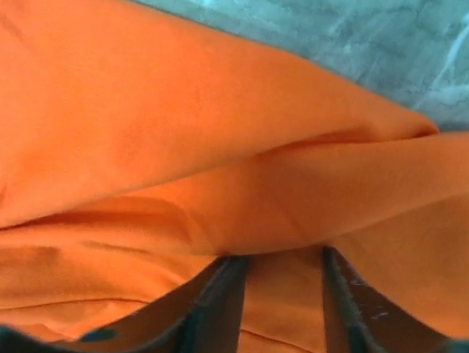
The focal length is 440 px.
Is the orange cloth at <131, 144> less than 9 cm from the gripper's fingertips?

yes

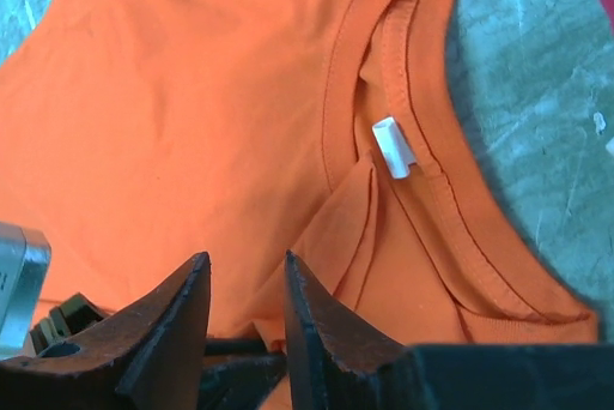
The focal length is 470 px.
Is the orange t-shirt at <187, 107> less than 50 cm from the gripper's fingertips?

yes

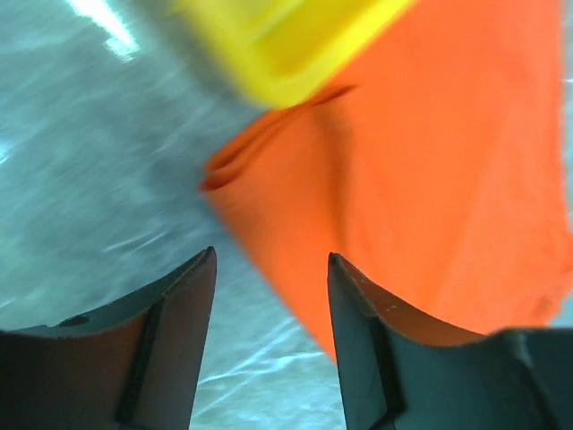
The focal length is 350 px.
Is the yellow tray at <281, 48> less than 5 cm from the gripper's fingertips?

no

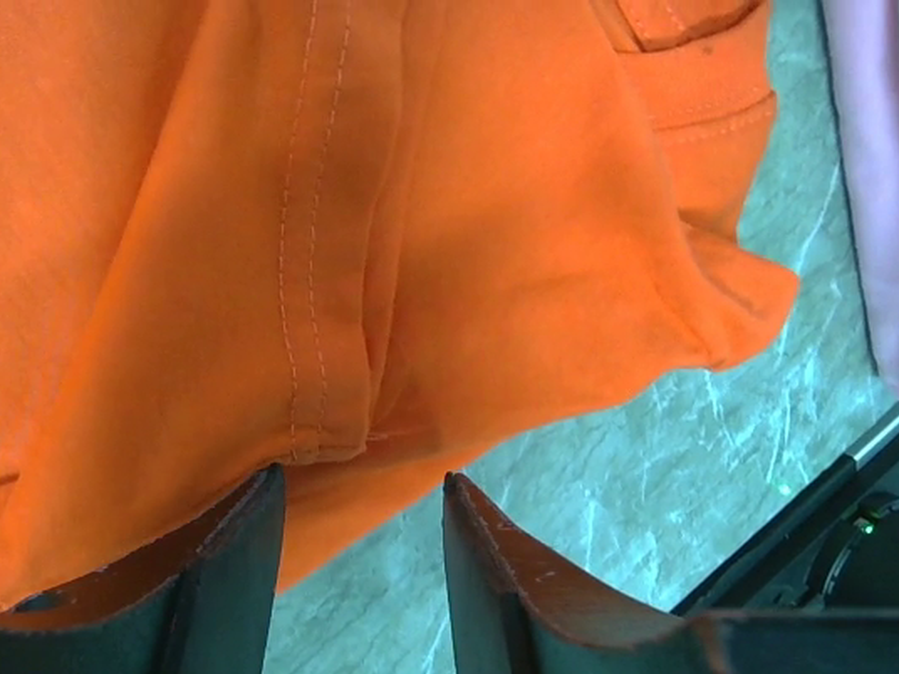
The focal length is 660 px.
Is the orange cloth at <183, 243> less than 3 cm from the gripper's fingertips?

no

